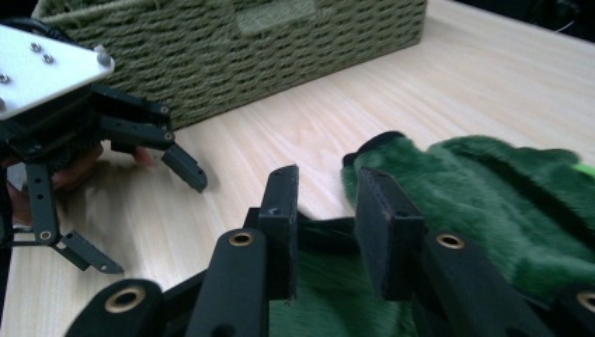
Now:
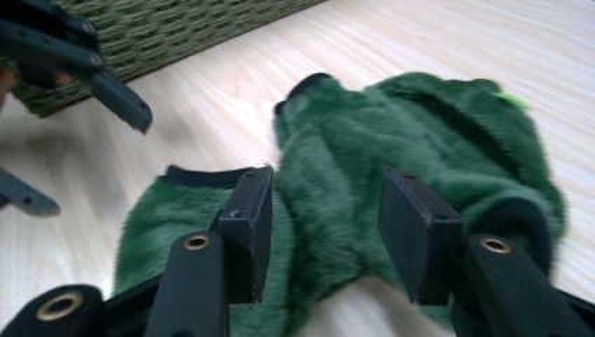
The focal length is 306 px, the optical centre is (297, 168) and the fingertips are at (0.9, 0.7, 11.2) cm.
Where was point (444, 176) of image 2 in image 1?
[532, 255]
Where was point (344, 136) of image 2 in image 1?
[423, 202]
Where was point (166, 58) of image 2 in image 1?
[233, 103]
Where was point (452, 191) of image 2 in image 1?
[544, 274]
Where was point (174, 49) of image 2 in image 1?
[242, 96]
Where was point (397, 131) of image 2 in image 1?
[476, 199]
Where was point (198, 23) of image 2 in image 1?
[266, 73]
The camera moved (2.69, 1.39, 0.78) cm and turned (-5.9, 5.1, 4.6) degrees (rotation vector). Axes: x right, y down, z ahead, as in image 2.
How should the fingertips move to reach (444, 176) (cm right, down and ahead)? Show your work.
Same point in image 1: (532, 255)
Lens distortion: small
Corrected for the turn = (532, 255) rotated by (5.9, -5.1, -4.6) degrees = (492, 201)
Disparity in x = 492 - 444 = 48 px
Pixels from centre = 492 - 297 = 195 px
Depth = (focal length · move right - pixels from centre · move ahead) / disparity = (306 · 2.69 - 195 · 0.78) / 48 = (823.14 - 152.1) / 48 = 671.04 / 48 = 14.0 cm
Right of the camera = (x - centre x) · depth / focal length = (444 - 297) · 14.0 / 306 = 6.7 cm
Down from the camera = (y - centre y) · depth / focal length = (176 - 168) · 14.0 / 306 = 0.4 cm
From the fingertips = (right, down, depth) - fingertips = (6.7, 0.4, 14.0) - (0.9, 0.7, 11.2) = (5.8, -0.3, 2.8) cm
Between the fingers? no
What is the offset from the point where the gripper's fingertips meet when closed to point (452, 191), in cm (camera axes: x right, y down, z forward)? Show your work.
Same point in image 1: (544, 274)
Lens distortion: small
Corrected for the turn = (544, 274) rotated by (5.9, -5.1, -4.6) degrees = (502, 217)
Disparity in x = 502 - 452 = 50 px
Pixels from centre = 502 - 297 = 205 px
Depth = (focal length · move right - pixels from centre · move ahead) / disparity = (306 · 2.69 - 205 · 0.78) / 50 = (823.14 - 159.9) / 50 = 663.24 / 50 = 13.3 cm
Right of the camera = (x - centre x) · depth / focal length = (452 - 297) · 13.3 / 306 = 6.7 cm
Down from the camera = (y - centre y) · depth / focal length = (191 - 168) · 13.3 / 306 = 1.0 cm
From the fingertips = (right, down, depth) - fingertips = (6.7, 1.0, 13.3) - (0.9, 0.7, 11.2) = (5.8, 0.3, 2.1) cm
Between the fingers? no
